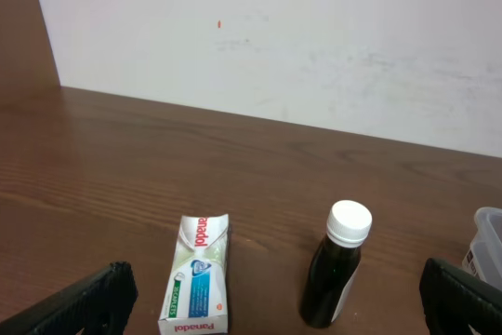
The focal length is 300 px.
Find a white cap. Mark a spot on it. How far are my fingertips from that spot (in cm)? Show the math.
Where the fingertips would meet: pixel (268, 275), depth ≈ 9.5 cm
White cap: pixel (350, 217), depth ≈ 21.3 cm
Ahead = object depth − fingertip depth = 21.3 − 9.5 = 11.8 cm
Right of the fingertips ≈ 5.6 cm
Down from the fingertips ≈ 0.1 cm
Straight-line distance = √(ahead² + right² + down²) = √(11.8² + 5.6² + 0.1²) = 13.1 cm
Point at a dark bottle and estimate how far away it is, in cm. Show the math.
Pixel: (336, 261)
Opposite edges: (313, 257), (355, 271)
Apparent size = √((355 − 313)² + (271 − 257)²) = 44 px
Real size ≈ 3.2 cm
Distance from the camera = focal length × real size / apparent size = 300 × 3.2 / 44 = 21.8 cm
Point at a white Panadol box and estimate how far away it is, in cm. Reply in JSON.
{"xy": [195, 301], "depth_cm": 23.3}
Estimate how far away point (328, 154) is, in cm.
54.0
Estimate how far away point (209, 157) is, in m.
0.483
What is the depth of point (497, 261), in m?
0.212
